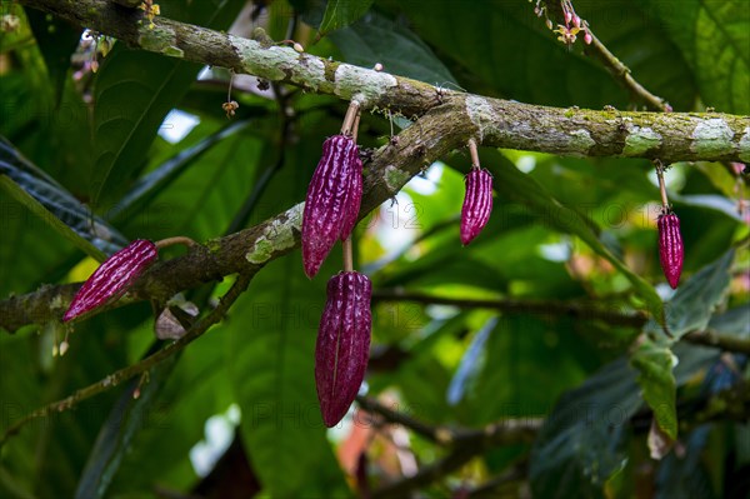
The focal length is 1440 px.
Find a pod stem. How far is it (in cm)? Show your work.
Position in the image: (661, 184)
Endpoints: (658, 160), (665, 211)
Apparent span = sqrt((665 - 658)**2 + (211 - 160)**2) = 51 px
Physical span ~ 3.6 cm
Distance from the camera = focal length * physical span / apparent span = 1440 * 3.6 / 51 = 101.6 cm
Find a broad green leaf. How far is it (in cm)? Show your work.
Position in the image: (568, 225)
Endpoints: (485, 163), (663, 304)
Apparent span = sqrt((663 - 485)**2 + (304 - 163)**2) = 227 px
Physical span ~ 19.0 cm
Distance from the camera = focal length * physical span / apparent span = 1440 * 19.0 / 227 = 120.5 cm
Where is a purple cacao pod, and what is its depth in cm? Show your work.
Position in the image: (343, 344)
Endpoints: (330, 427), (353, 272)
Apparent span = sqrt((353 - 330)**2 + (427 - 272)**2) = 157 px
Physical span ~ 10.3 cm
Distance from the camera = focal length * physical span / apparent span = 1440 * 10.3 / 157 = 94.5 cm
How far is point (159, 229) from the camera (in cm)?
155.8
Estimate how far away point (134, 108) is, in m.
1.20
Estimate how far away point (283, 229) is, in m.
0.98
